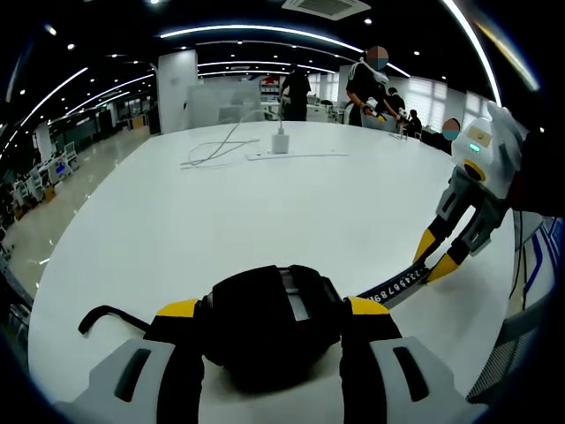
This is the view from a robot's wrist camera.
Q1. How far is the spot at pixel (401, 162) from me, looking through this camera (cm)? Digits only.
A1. 53.3

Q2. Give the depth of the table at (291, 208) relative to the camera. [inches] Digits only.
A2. 10.9

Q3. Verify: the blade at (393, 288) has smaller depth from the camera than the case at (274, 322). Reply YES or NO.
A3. NO

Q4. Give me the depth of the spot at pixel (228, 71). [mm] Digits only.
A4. 4573

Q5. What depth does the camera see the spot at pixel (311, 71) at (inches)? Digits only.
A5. 193.1

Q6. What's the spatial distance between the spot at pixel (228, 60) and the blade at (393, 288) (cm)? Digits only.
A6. 671.0

